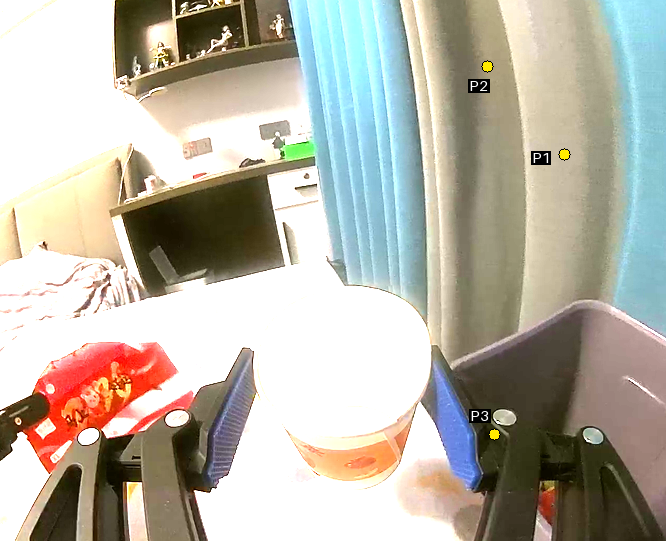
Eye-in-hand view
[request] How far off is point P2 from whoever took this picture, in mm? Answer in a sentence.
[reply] In this image, the depth of point P2 is roughly 281 mm.
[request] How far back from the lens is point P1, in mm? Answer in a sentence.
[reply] From the lens, point P1 is about 237 mm away.
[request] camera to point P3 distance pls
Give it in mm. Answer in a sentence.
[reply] The scene depth at point P3 is 67 mm.
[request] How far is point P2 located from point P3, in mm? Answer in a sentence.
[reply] Point P2 and point P3 are 371 mm apart.
